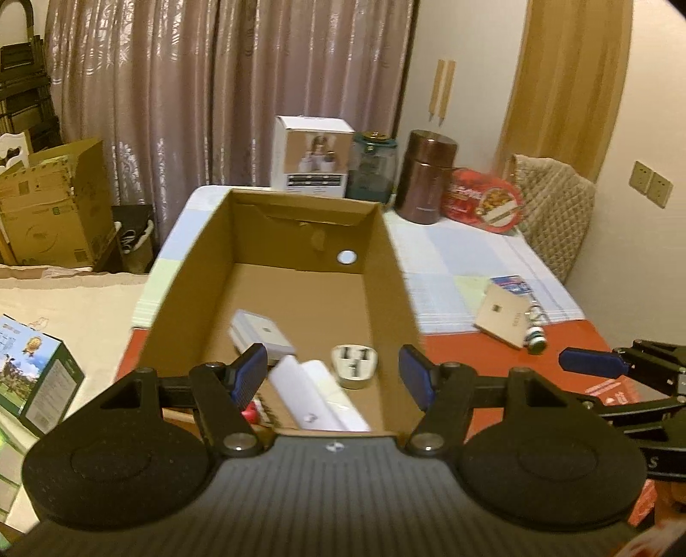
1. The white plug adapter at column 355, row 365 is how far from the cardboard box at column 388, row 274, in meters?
Somewhere around 0.109 meters.
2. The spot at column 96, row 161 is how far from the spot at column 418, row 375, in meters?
Somewhere around 1.197 meters.
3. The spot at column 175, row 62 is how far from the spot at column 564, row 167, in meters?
Somewhere around 1.607 meters.
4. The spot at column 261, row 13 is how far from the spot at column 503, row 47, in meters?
Somewhere around 1.017 meters.
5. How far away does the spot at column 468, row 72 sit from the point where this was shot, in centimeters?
Its depth is about 82.0 centimeters.
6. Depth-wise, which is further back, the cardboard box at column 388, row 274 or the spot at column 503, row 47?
The spot at column 503, row 47 is further.
